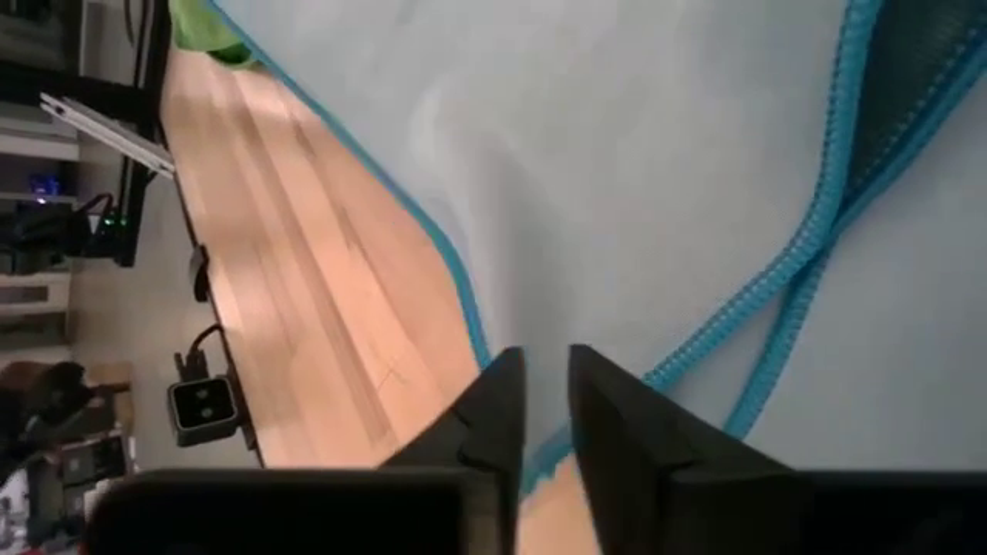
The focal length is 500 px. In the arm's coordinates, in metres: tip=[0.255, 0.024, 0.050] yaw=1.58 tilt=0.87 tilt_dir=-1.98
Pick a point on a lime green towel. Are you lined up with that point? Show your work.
Lime green towel: pixel (201, 33)
Where the gripper would land if lowered straight down: (672, 338)
Offset right in the image: about -0.353 m
Offset up in the image: about 0.191 m
Image right, in the arm's axes = (cos(yaw), sin(yaw)) = (cos(1.58), sin(1.58)) = (-0.009, 1.000)
Image up, in the arm's axes = (-sin(yaw), cos(yaw)) = (-1.000, -0.009)
Move = offset right * image right + offset up * image up = -0.353 * (-0.009, 1.000) + 0.191 * (-1.000, -0.009) = (-0.188, -0.355) m
New position = tip + move = (0.255, 0.024) + (-0.188, -0.355) = (0.067, -0.331) m
Distance to move = sqrt((-0.188)^2 + (-0.355)^2) = 0.402 m
Lined up (within 0.02 m)? 0.402 >= 0.02, so no
